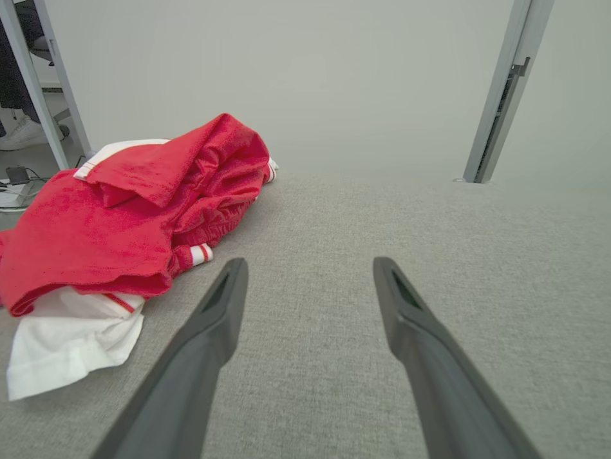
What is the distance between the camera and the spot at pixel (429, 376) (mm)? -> 66 mm
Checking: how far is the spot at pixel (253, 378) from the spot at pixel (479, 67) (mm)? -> 694 mm
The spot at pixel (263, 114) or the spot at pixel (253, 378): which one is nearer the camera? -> The spot at pixel (253, 378)
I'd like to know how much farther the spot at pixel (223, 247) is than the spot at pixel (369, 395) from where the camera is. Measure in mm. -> 113 mm
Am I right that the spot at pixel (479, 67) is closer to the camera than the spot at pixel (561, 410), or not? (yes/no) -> No
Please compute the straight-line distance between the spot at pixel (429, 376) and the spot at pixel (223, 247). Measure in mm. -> 243 mm
